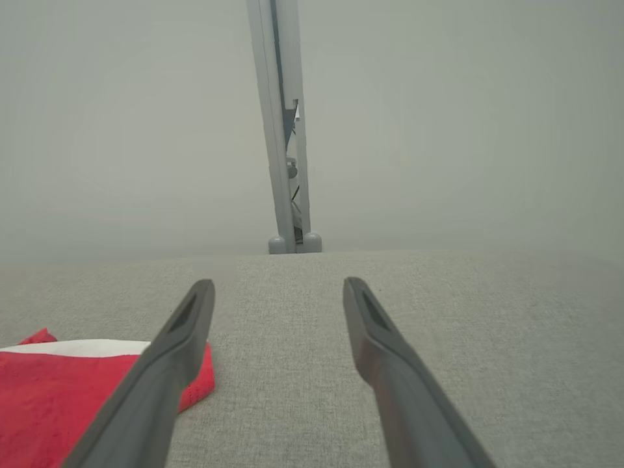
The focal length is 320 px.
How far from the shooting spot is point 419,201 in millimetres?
667

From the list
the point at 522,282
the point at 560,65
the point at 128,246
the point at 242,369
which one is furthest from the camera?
the point at 128,246

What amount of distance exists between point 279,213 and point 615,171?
63.1 cm

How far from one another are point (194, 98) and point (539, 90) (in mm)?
578

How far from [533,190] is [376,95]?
35.6 cm

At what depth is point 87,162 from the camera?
1.960ft

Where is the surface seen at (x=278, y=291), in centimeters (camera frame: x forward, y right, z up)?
(32.6, -3.5, -5.9)

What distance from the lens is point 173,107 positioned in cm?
56.5

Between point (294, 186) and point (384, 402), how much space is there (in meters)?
0.605

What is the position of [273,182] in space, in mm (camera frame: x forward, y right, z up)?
(643, -78, 103)

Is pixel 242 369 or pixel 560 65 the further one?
pixel 560 65

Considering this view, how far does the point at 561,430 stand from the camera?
0.197 m

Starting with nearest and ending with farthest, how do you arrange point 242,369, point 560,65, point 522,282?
point 242,369 < point 522,282 < point 560,65

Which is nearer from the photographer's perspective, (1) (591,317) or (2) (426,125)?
(1) (591,317)

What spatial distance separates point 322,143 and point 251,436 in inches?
20.51

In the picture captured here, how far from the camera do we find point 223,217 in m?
0.669

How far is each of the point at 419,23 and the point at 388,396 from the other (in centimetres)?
60.1

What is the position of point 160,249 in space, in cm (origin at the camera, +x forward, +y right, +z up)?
(69.5, -34.5, -3.3)

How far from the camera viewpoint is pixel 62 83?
532mm

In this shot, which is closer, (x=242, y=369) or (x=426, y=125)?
(x=242, y=369)

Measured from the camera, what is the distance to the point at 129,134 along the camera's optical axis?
58.1cm

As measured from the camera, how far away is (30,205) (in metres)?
0.630

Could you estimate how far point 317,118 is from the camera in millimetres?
593
